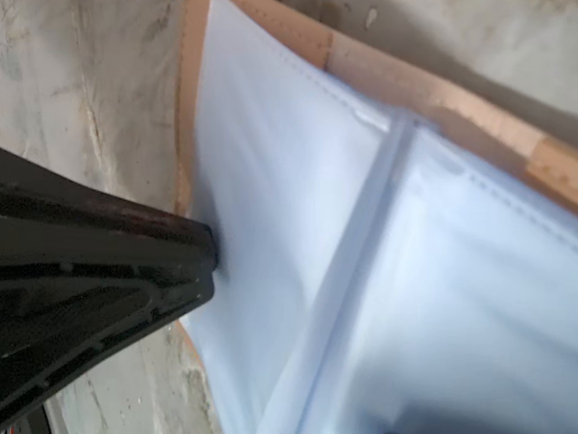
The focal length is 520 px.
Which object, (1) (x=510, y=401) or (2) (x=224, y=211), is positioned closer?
(1) (x=510, y=401)

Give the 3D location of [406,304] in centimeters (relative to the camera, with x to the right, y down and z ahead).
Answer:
(2.0, 1.4, 8.9)

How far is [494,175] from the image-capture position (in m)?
0.073

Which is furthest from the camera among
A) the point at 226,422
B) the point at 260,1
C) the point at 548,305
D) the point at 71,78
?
the point at 71,78

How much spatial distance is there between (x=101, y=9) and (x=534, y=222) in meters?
0.206

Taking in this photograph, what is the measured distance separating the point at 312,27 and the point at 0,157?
8.5 cm

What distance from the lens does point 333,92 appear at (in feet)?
0.309

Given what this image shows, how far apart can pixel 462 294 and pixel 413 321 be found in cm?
1.2

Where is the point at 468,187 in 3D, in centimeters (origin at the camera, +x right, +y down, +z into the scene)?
(2.7, -0.4, 7.6)

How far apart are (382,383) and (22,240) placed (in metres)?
0.081

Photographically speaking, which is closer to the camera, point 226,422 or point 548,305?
point 548,305

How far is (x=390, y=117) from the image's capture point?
0.282ft

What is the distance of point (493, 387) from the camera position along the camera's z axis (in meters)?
0.077

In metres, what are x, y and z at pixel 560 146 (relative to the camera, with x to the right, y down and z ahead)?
(0.038, -0.009, 0.069)

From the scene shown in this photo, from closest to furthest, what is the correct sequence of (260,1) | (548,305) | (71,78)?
1. (548,305)
2. (260,1)
3. (71,78)

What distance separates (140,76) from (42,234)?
0.286 ft

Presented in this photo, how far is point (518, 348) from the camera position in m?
0.073

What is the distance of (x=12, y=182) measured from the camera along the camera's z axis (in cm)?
13.2

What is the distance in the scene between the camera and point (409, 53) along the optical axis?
0.092 metres

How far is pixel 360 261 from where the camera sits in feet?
0.317

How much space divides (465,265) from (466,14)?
0.038 m

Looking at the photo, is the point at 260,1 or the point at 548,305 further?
the point at 260,1

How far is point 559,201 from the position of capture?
7.0 cm
